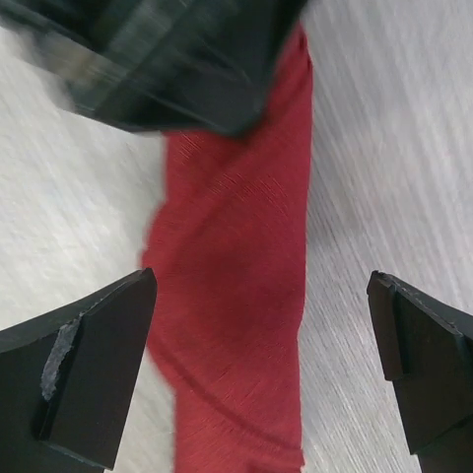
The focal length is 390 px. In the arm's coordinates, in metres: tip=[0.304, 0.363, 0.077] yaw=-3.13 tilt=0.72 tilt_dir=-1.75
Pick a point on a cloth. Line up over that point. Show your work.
Cloth: pixel (225, 251)
Where the gripper would land: (256, 271)
Offset right in the picture ≈ -0.013 m
Offset up in the picture ≈ 0.009 m
Picture right, in the arm's axes = (cos(yaw), sin(yaw)) = (cos(-3.13), sin(-3.13)) = (-1.000, -0.012)
Picture up, in the arm's axes = (-sin(yaw), cos(yaw)) = (0.012, -1.000)
Move = offset right * picture right + offset up * picture up = -0.013 * (-1.000, -0.012) + 0.009 * (0.012, -1.000) = (0.013, -0.009) m
Target = tip + move = (0.304, 0.363) + (0.013, -0.009) = (0.317, 0.354) m
Distance to move = sqrt(0.013^2 + (-0.009)^2) = 0.016 m
Lined up before the move (within 0.02 m)? 0.016 < 0.02, so yes
